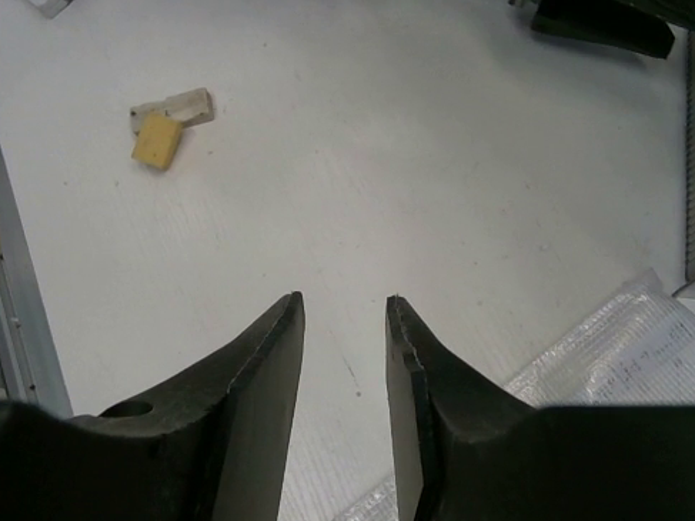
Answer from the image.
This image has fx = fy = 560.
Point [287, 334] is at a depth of thirteen centimetres.
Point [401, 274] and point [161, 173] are seventeen centimetres apart.
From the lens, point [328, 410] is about thirty-one centimetres away.
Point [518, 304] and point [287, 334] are twenty-one centimetres apart.
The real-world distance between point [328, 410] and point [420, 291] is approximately eight centimetres.
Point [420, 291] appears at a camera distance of thirty-two centimetres.
